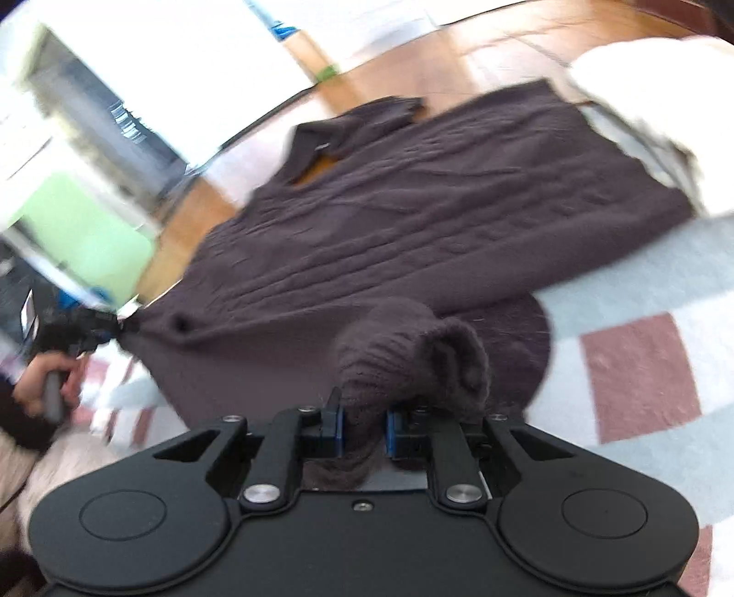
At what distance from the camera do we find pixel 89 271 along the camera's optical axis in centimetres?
96.5

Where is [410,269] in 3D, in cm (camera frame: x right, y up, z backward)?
(4.2, 3.8, -27.0)

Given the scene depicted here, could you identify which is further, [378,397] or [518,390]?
[518,390]

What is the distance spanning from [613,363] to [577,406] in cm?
3.5

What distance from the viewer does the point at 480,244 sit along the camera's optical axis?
0.812 feet

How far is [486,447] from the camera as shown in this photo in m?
0.079

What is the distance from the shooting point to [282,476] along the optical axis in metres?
0.061

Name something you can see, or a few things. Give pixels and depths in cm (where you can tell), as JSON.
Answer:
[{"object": "ribbed sleeve cuff", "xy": [408, 354]}, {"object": "dark brown cable-knit sweater", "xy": [441, 216]}, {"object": "green panel", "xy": [74, 230], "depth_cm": 93.2}]

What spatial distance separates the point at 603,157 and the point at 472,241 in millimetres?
154

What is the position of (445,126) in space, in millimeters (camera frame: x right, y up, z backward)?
(113, 246, -382)

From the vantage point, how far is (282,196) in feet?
1.596

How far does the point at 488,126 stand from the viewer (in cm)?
31.8

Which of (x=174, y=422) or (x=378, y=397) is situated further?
(x=174, y=422)

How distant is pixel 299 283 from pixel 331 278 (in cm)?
3.7

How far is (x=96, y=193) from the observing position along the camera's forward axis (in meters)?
1.043

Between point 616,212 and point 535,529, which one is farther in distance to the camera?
point 616,212

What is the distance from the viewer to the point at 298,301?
12.55 inches

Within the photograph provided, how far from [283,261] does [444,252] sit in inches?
7.60
